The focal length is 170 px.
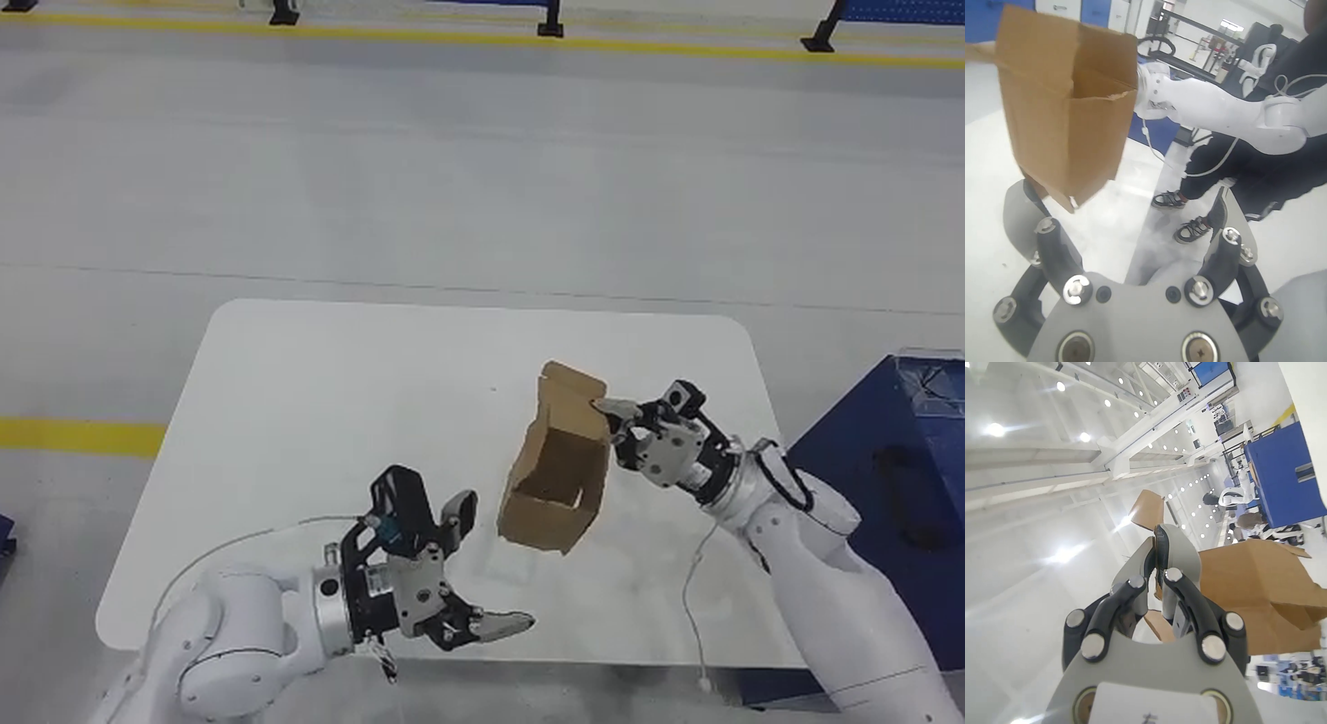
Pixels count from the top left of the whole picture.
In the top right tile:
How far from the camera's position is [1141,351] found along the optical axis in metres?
0.044

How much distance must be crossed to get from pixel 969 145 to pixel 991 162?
0.095m

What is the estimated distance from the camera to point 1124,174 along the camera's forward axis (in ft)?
1.657

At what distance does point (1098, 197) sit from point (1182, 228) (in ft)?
3.062

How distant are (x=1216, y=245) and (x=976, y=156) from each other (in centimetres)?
57.5

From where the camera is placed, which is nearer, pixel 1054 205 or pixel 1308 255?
pixel 1054 205

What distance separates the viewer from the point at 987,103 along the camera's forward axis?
1.531 metres

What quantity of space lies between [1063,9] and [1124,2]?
2349 mm

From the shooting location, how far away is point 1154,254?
110.5 cm

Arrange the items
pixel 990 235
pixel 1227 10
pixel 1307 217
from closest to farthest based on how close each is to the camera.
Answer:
1. pixel 990 235
2. pixel 1307 217
3. pixel 1227 10

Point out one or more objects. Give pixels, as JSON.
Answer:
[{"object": "carton", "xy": [1065, 113]}]

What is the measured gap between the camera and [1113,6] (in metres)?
3.983

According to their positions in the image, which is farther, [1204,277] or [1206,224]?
[1206,224]

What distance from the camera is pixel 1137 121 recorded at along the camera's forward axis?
64.3cm

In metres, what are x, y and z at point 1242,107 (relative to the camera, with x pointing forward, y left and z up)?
(0.337, -0.200, 0.151)

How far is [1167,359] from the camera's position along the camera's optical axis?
4.3 cm

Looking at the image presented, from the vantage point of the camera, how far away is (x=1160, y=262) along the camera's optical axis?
1.079 meters

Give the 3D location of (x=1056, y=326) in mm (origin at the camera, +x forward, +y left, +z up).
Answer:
(48, 28, -46)
